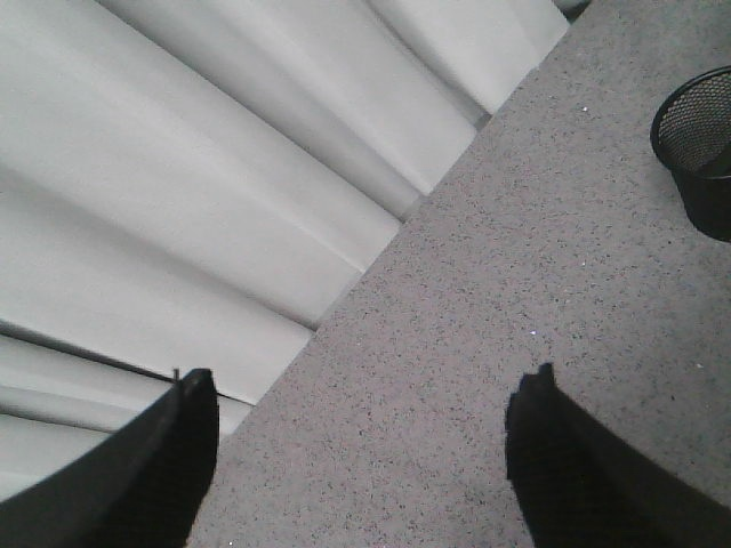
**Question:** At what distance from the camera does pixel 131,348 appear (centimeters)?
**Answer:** It's roughly 51.3 cm from the lens.

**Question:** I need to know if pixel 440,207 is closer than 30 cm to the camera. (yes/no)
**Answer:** no

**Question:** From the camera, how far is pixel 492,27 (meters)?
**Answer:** The camera is 0.560 m from pixel 492,27.

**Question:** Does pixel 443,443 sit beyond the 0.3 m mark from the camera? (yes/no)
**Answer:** yes

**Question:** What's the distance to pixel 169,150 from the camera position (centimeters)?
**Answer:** About 46.0 cm from the camera.

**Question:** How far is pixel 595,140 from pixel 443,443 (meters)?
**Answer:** About 0.308 m, straight-line.

